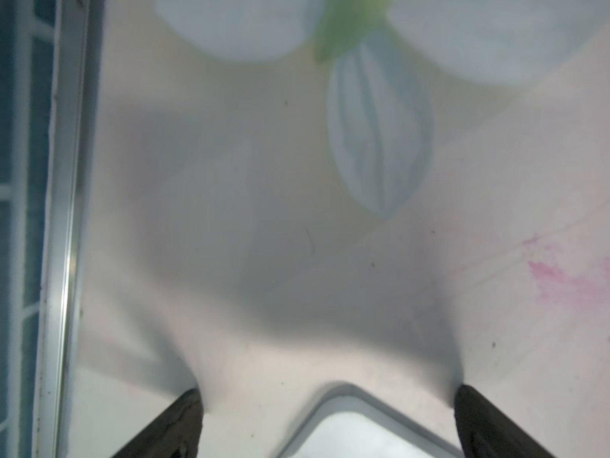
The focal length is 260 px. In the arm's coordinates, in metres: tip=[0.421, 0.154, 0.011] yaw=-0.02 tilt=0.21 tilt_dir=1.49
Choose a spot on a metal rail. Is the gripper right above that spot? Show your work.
Metal rail: at (60, 238)
Where the gripper would land: (329, 389)
Error right in the picture ≈ -0.081 m
Error up in the picture ≈ 0.055 m
Picture right, in the arm's axes = (cos(yaw), sin(yaw)) = (cos(-0.02), sin(-0.02)) = (1.000, -0.020)
Picture up, in the arm's axes = (-sin(yaw), cos(yaw)) = (0.020, 1.000)
Move = error right × picture right + error up × picture up = -0.081 × (1.000, -0.020) + 0.055 × (0.020, 1.000) = (-0.080, 0.057) m
New position = tip + move = (0.421, 0.154) + (-0.080, 0.057) = (0.341, 0.211) m
Distance to move = √((-0.080)² + 0.057²) = 0.098 m
Lined up (within 0.02 m)? 0.098 ≥ 0.02, so no
